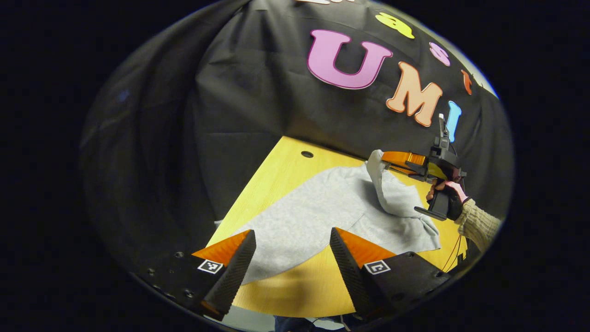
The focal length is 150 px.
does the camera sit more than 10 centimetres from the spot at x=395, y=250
Yes.

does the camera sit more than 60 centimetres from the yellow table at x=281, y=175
No.

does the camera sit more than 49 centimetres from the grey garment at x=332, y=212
No.

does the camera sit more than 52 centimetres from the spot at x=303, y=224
No.

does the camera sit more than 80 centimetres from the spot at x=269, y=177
No.

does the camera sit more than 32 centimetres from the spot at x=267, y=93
Yes.

